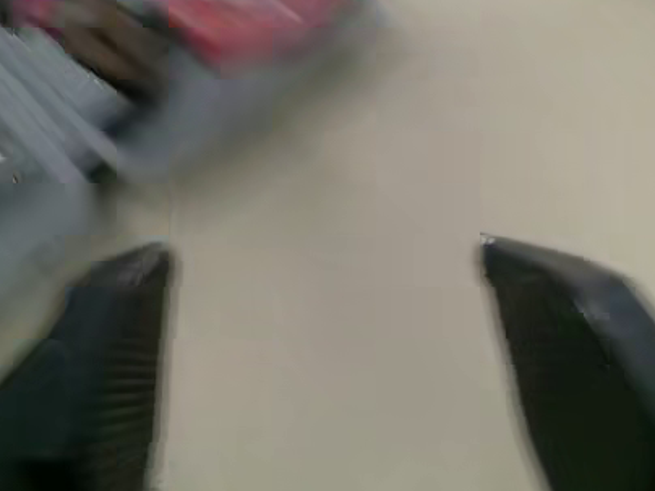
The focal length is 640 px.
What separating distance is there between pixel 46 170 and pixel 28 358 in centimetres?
15.0

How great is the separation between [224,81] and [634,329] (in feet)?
0.561

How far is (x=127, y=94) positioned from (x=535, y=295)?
0.170m

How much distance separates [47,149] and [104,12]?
0.067 metres

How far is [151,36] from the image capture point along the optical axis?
225 mm

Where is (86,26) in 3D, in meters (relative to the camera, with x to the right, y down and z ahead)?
(-0.091, -0.082, 0.226)

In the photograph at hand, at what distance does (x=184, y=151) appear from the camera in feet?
0.660

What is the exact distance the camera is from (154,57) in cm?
22.0

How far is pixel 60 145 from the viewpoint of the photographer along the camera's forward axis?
200 mm

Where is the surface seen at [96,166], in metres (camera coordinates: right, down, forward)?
(-0.075, -0.026, 0.197)

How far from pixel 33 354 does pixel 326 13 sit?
0.589ft

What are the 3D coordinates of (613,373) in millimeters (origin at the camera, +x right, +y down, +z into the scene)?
(29, 13, 67)

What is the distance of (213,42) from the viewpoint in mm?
216

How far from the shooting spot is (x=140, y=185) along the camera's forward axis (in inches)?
7.86

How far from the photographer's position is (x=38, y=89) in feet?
0.697

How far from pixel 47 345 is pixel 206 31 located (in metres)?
0.175

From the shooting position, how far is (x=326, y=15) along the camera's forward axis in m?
0.216

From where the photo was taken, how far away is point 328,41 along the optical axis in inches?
8.43
